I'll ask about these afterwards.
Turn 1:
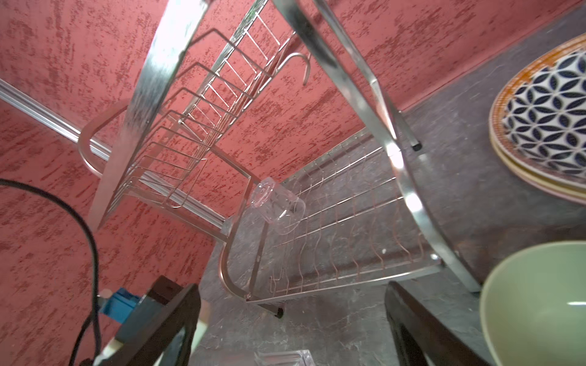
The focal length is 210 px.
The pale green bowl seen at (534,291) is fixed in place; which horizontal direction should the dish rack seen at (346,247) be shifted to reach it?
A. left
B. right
B.
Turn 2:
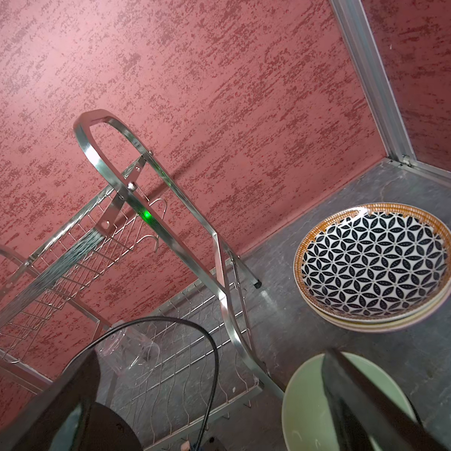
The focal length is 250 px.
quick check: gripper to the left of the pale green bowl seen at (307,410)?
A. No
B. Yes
B.
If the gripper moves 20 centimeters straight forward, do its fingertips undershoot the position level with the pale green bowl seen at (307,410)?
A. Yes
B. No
B.
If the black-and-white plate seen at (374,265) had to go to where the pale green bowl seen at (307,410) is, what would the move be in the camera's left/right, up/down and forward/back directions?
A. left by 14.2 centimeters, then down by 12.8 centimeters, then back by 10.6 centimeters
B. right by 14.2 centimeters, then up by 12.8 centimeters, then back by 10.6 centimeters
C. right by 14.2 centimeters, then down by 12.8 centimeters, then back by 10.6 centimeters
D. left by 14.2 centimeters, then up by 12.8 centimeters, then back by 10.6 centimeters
A.
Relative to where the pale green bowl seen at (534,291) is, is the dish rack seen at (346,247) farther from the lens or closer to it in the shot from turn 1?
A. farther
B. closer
A.
